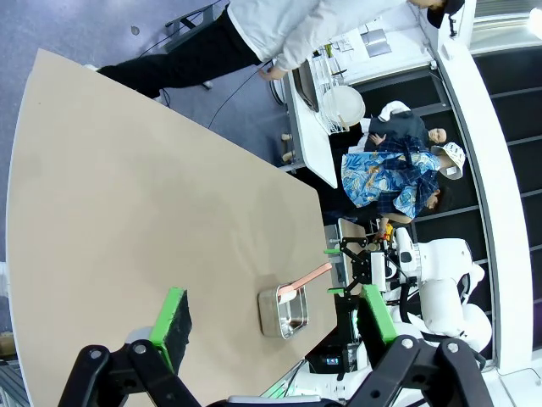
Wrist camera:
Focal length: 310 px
The image puts the table at (127,211) at a depth of 0.40 meters.
From where the picture was taken, the point at (86,230) is about 0.34 meters away.
Going straight from the table at (127,211) to the point at (500,14) covers 5.43 meters.
Seen from the camera, the point at (511,64) lies at a depth of 3.42 meters.
The distance from the camera to the point at (372,48) exceeds that to the point at (500,14) by 1.48 meters.
In this photo, of the point at (226,220) and the point at (123,315), the one closer to the camera is the point at (123,315).
Seen from the camera, the point at (421,17) lies at a depth of 3.97 meters.
